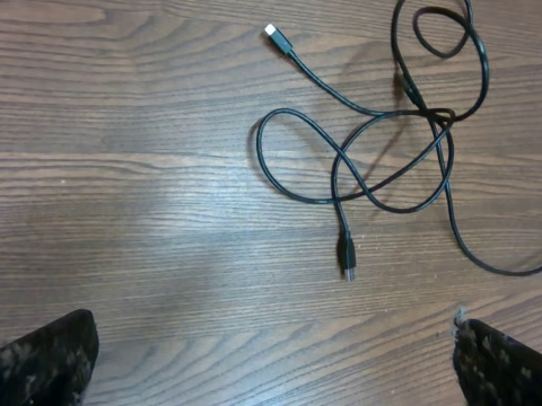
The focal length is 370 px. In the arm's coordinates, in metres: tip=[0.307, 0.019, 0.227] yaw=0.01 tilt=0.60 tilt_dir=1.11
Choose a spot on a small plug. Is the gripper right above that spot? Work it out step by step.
Small plug: pixel (278, 40)
Where the gripper would land: (199, 258)
Error right in the image ≈ 0.065 m
Error up in the image ≈ 0.203 m
Image right, in the arm's axes = (cos(yaw), sin(yaw)) = (cos(0.01), sin(0.01)) = (1.000, 0.010)
Image up, in the arm's axes = (-sin(yaw), cos(yaw)) = (-0.010, 1.000)
Move = error right × image right + error up × image up = 0.065 × (1.000, 0.010) + 0.203 × (-0.010, 1.000) = (0.063, 0.204) m
Goal = tip + move = (0.307, 0.019) + (0.063, 0.204) = (0.370, 0.223) m
Distance to move = √(0.063² + 0.204²) = 0.214 m
Lined up (within 0.02 m)? 0.214 ≥ 0.02, so no
